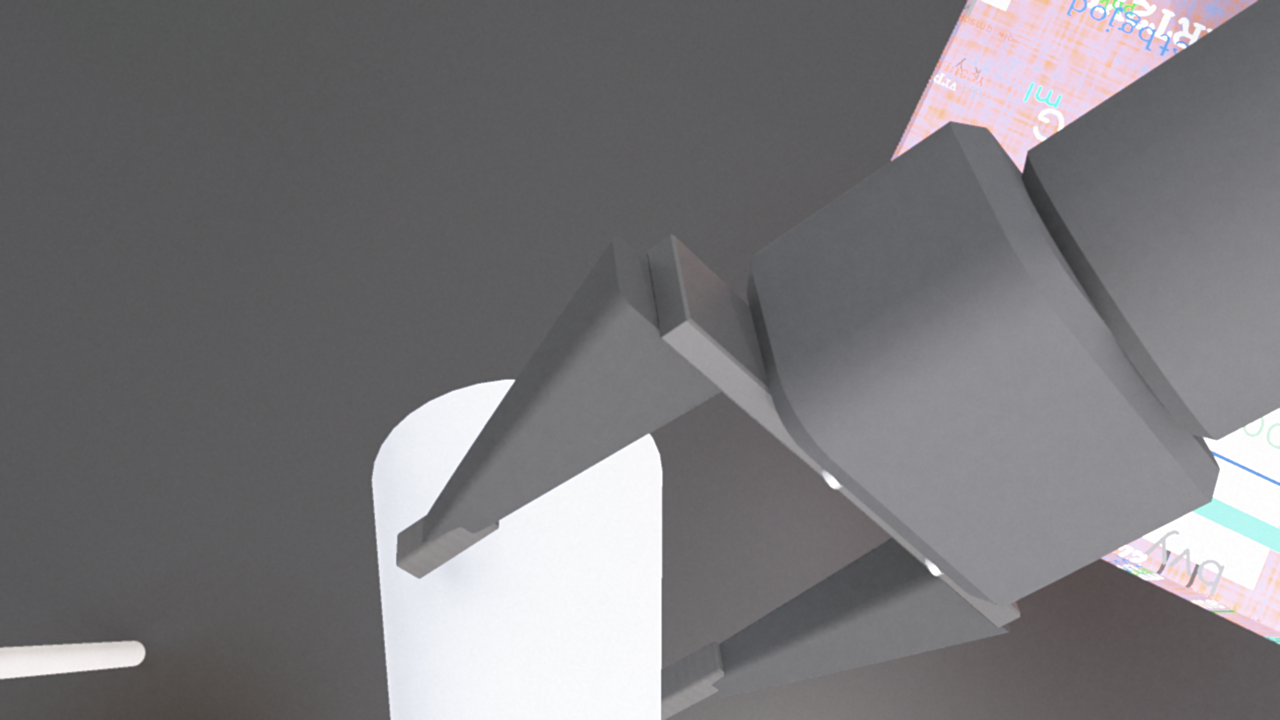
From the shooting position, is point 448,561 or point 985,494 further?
point 448,561

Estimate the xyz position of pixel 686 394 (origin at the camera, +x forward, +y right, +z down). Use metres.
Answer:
(0.213, 0.008, 0.006)

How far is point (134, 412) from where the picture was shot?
1.541 metres

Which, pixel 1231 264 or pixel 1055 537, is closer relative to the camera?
pixel 1231 264

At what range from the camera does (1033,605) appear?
147.8 cm

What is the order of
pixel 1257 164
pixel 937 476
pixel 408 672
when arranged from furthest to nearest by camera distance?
pixel 408 672
pixel 937 476
pixel 1257 164

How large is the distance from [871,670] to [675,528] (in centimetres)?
27.7

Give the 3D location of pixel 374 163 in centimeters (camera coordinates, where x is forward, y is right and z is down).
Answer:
(159.8, -33.2, -24.6)

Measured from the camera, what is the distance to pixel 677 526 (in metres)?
1.503

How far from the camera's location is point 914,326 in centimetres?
19.3

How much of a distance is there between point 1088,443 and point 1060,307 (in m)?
0.031

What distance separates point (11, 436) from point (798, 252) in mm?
1540

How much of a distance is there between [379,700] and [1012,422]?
1.373 meters

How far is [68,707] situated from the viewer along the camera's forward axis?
1.474 metres

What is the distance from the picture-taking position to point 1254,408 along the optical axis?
0.199 m

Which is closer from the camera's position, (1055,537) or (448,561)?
(1055,537)

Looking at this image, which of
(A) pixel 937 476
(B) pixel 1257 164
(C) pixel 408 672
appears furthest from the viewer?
(C) pixel 408 672

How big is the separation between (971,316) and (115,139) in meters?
1.612

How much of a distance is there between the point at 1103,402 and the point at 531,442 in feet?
0.307

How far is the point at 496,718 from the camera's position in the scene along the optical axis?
229 millimetres

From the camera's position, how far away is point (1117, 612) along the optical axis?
4.839 feet

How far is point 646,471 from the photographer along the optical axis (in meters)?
0.286

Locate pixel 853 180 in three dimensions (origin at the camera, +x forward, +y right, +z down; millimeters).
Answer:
(1583, 265, -223)
